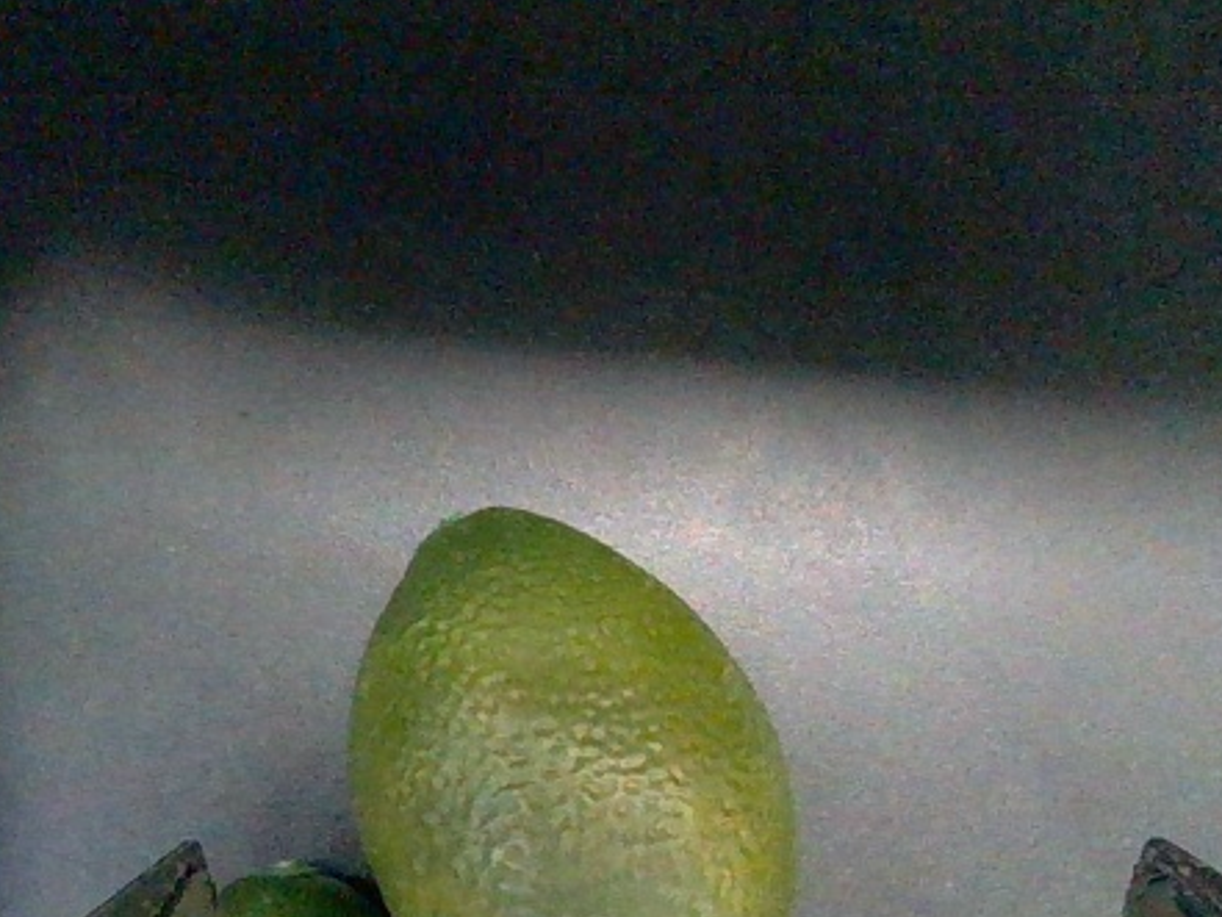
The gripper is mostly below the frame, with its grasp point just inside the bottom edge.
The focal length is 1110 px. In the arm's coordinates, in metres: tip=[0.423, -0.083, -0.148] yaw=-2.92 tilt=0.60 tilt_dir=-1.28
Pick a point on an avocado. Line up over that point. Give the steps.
Avocado: pixel (572, 782)
Where the gripper would land: (633, 827)
Error right in the picture: about -0.008 m
Error up in the picture: about 0.005 m
Picture right, in the arm's axes = (cos(yaw), sin(yaw)) = (cos(-2.92), sin(-2.92)) = (-0.976, -0.220)
Picture up, in the arm's axes = (-sin(yaw), cos(yaw)) = (0.220, -0.976)
Move = error right * picture right + error up * picture up = -0.008 * (-0.976, -0.220) + 0.005 * (0.220, -0.976) = (0.009, -0.003) m
New position = tip + move = (0.423, -0.083) + (0.009, -0.003) = (0.432, -0.086) m
Length of the move = sqrt(0.009^2 + (-0.003)^2) = 0.009 m
Already lined up (within 0.02 m)? 0.009 < 0.02, so yes
